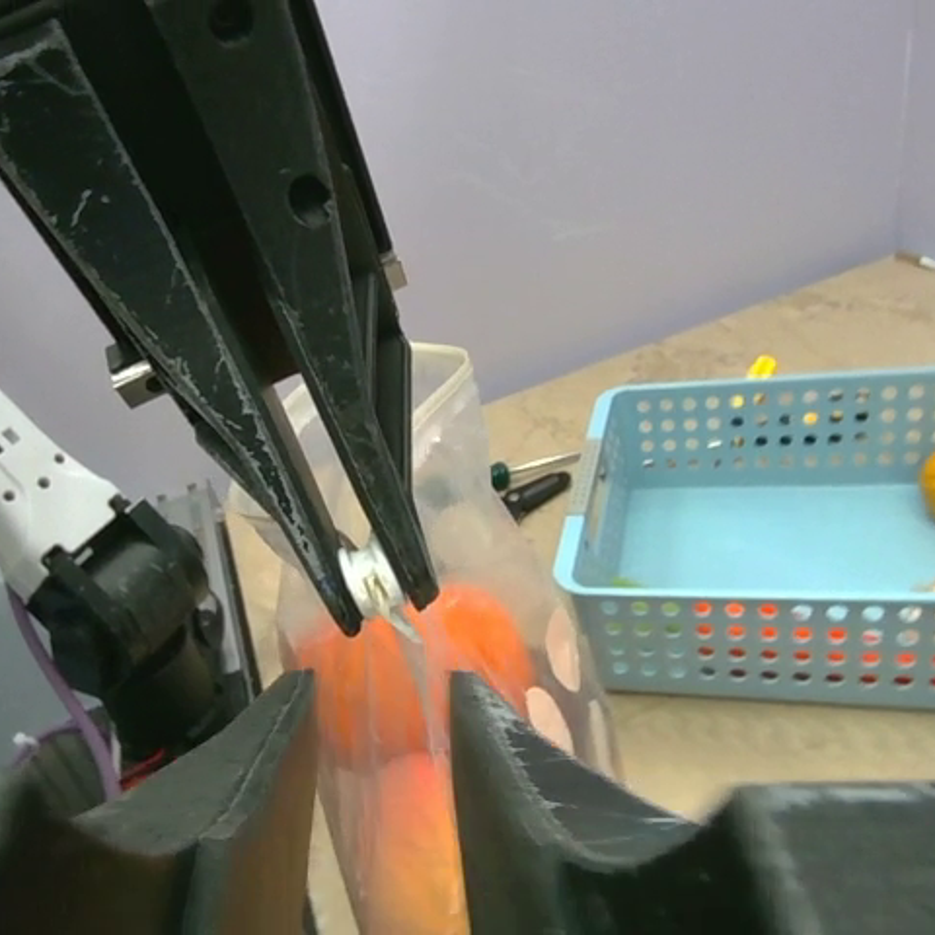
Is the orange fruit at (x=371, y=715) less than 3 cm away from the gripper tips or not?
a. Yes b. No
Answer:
b
